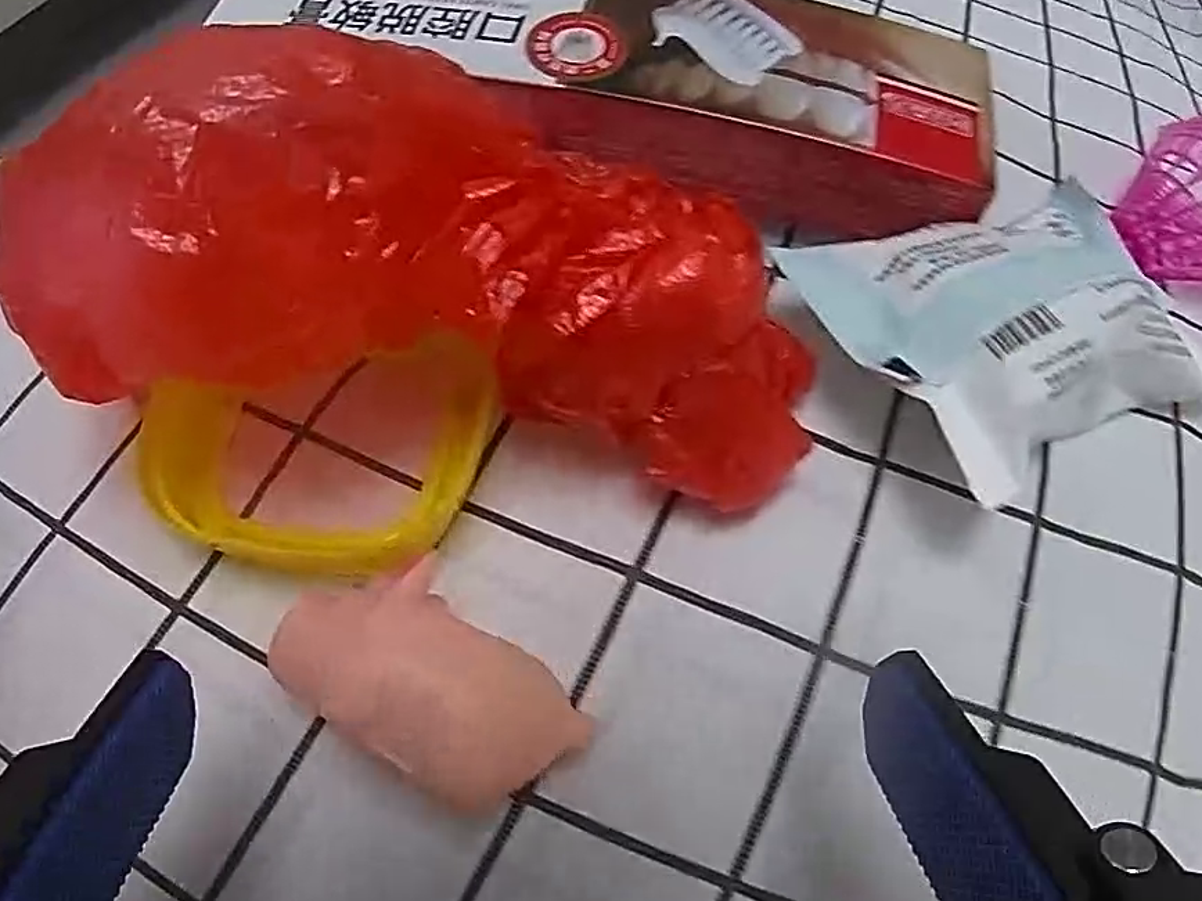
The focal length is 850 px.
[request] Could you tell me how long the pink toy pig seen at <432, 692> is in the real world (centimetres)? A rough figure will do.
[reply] 4 cm.
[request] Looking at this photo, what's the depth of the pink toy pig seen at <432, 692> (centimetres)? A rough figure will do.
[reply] 12 cm.
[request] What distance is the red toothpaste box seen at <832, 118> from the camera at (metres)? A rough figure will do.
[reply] 0.18 m.
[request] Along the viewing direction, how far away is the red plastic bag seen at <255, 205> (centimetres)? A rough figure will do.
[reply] 11 cm.
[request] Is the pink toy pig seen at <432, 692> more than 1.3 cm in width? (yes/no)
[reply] Yes.
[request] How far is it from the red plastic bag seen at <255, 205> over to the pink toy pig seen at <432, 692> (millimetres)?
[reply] 73 mm.
